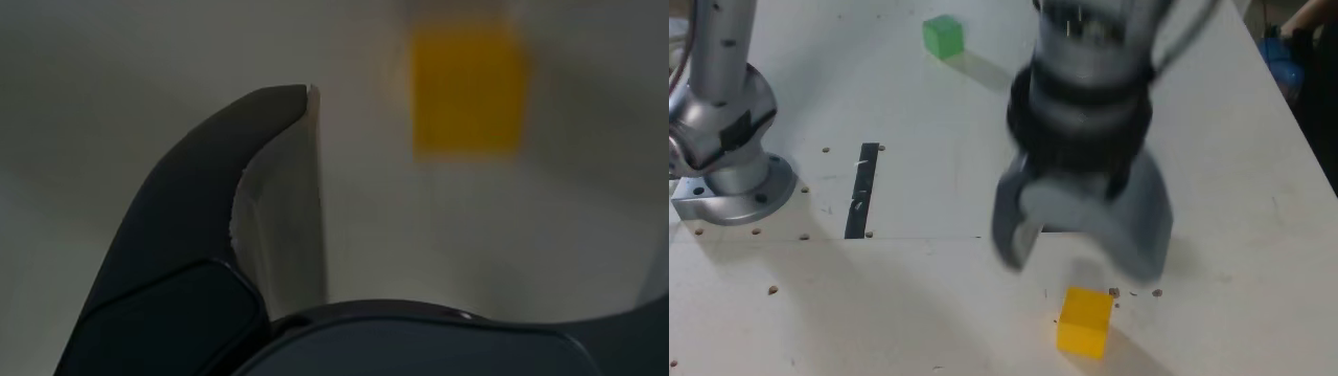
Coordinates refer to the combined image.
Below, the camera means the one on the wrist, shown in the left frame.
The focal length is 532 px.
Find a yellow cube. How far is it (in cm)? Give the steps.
Location: (465, 87)
Edge pixels: (409, 89), (526, 86)
Apparent span = sqrt((526 - 409)**2 + (89 - 86)**2) = 117 px
Actual span ~ 4.3 cm
Distance from the camera = focal length * actual span / apparent span = 532 * 4.3 / 117 = 19.6 cm
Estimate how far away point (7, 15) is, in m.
0.248
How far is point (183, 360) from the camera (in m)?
0.063
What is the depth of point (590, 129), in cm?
23.8
